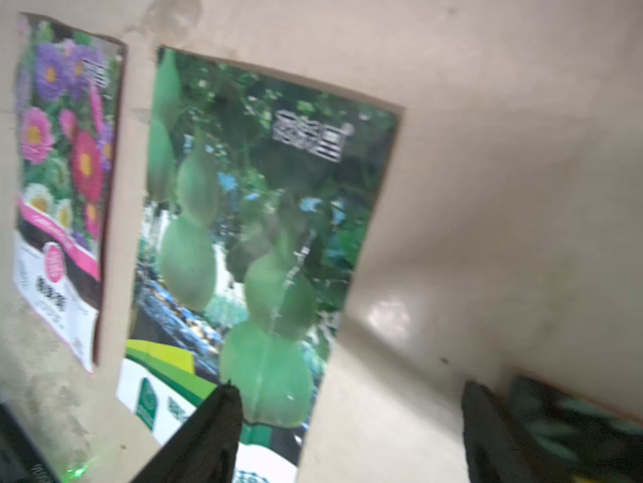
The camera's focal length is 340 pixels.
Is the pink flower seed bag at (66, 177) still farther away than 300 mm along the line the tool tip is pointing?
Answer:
No.
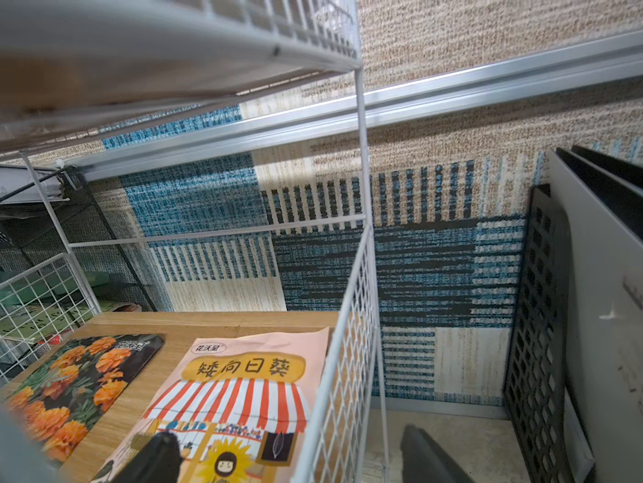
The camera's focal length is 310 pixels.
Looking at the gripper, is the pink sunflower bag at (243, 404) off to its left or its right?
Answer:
Left.
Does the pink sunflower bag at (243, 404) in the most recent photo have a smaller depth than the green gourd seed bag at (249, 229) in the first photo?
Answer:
No.
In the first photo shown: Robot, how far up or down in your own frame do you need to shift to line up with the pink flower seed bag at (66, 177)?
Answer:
Up 19 mm.
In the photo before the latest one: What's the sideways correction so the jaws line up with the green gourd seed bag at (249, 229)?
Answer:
Left 40 mm.
